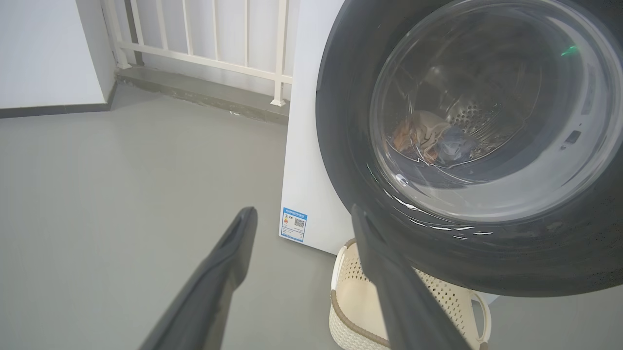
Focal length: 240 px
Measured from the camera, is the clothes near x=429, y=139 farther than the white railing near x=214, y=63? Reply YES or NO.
NO.

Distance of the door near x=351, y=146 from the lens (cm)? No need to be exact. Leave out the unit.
44

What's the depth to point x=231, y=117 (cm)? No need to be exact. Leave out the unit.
128

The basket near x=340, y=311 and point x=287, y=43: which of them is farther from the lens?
point x=287, y=43

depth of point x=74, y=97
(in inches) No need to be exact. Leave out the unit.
43

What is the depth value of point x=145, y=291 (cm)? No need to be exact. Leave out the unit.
51

